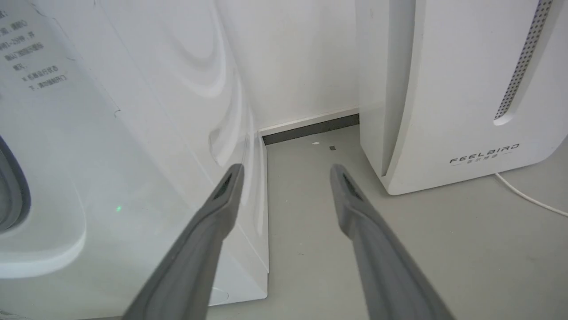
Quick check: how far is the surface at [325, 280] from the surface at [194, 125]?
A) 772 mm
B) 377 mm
B) 377 mm
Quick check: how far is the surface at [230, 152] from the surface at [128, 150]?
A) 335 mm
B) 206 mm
B) 206 mm
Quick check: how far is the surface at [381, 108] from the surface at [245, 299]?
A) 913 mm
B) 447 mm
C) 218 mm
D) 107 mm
B) 447 mm
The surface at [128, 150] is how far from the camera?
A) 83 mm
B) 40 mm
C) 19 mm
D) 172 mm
D) 172 mm
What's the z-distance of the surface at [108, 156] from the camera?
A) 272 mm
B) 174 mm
B) 174 mm
